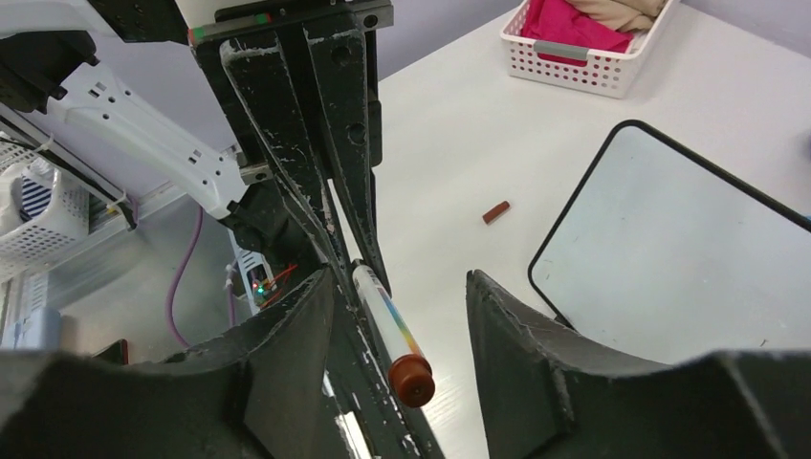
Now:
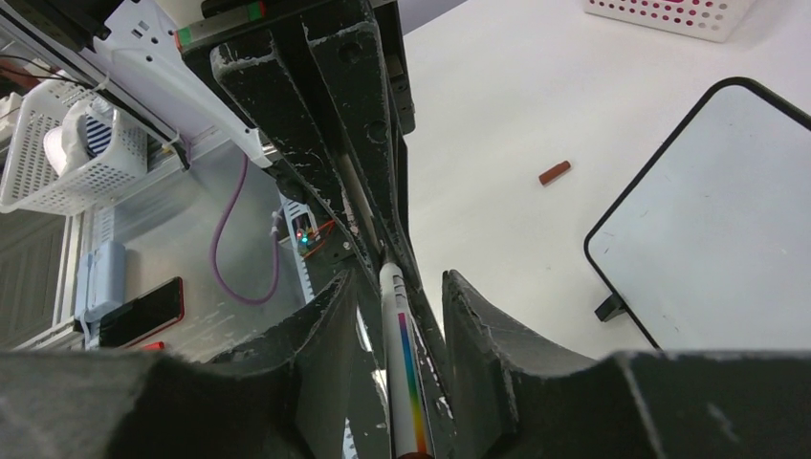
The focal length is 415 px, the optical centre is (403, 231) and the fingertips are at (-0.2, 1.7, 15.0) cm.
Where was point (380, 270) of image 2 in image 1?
[353, 271]
